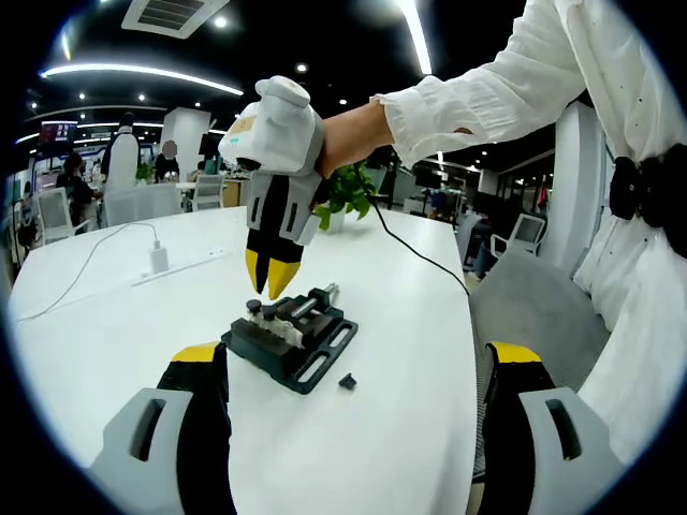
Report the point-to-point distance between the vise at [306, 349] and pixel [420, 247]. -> 70.3 cm
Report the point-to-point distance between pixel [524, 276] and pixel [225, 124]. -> 675.1 cm
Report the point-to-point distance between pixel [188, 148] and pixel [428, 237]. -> 603.4 cm
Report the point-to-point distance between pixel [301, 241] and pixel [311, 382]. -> 14.9 cm
